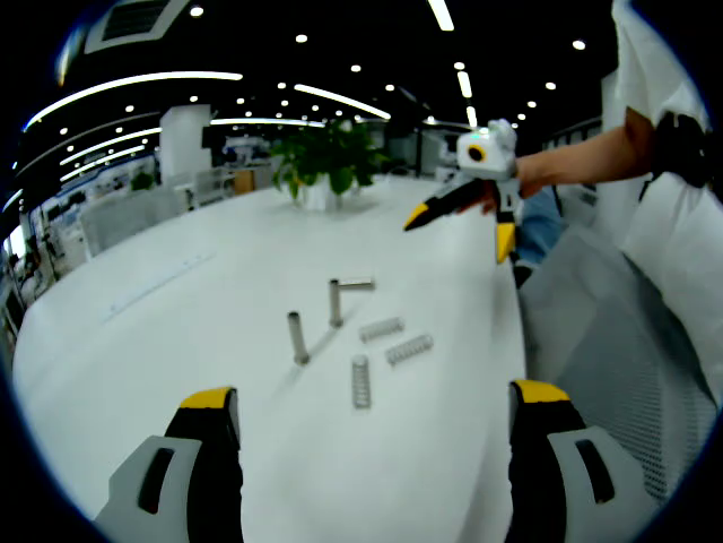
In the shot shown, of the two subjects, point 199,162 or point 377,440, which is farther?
point 199,162

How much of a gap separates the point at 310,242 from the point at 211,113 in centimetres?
601.3

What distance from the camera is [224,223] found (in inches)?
24.98

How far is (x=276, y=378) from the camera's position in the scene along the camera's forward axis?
0.661 feet

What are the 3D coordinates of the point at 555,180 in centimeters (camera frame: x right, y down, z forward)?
(28.4, -14.8, 26.3)

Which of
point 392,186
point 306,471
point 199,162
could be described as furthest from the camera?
point 199,162

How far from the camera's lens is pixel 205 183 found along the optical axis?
2.33 meters

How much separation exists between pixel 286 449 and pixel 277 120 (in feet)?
21.58

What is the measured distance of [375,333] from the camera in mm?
262

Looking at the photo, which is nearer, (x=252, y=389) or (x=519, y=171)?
(x=252, y=389)

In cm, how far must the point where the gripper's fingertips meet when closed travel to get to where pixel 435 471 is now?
9.7

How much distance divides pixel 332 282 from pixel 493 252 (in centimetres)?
41.3

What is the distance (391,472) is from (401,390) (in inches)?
3.13

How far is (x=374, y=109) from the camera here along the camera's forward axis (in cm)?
478.5

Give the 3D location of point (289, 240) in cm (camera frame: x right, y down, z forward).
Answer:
(-17.6, -8.2, 50.8)

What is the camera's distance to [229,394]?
0.08 metres

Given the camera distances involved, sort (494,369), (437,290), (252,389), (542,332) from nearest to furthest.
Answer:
(252,389) → (494,369) → (542,332) → (437,290)

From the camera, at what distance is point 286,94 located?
13.507ft

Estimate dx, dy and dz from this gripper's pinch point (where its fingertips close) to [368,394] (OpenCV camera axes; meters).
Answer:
(-0.004, 0.044, 0.079)

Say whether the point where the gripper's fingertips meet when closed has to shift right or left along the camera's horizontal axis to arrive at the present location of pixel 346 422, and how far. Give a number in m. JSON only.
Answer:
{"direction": "left", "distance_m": 0.022}

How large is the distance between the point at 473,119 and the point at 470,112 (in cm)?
36.6

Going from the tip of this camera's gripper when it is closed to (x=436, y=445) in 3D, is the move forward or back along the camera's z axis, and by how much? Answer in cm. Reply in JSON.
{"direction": "forward", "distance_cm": 3.5}

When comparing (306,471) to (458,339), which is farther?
(458,339)

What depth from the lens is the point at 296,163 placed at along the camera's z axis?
649 mm

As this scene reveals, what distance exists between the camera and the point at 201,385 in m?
0.18

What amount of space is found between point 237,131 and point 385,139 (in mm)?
3488

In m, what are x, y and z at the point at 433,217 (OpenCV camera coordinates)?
(0.091, -0.085, 0.328)
